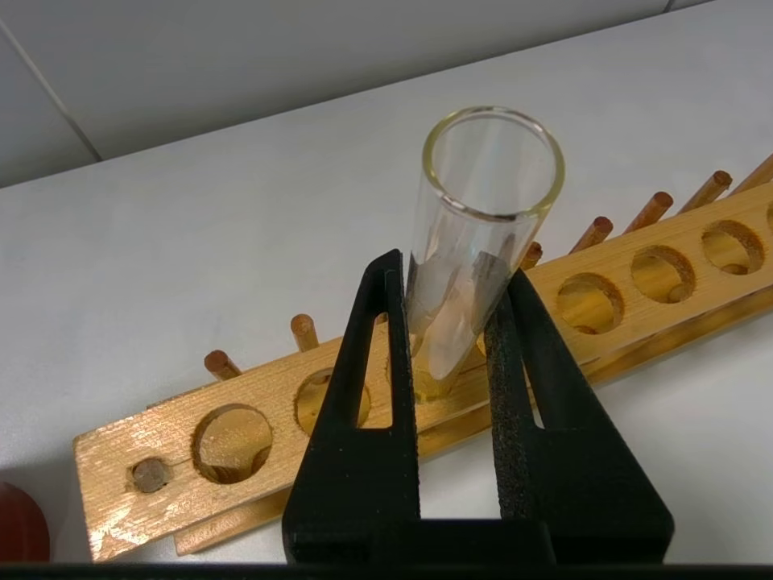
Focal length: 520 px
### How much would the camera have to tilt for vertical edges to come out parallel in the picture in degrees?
64

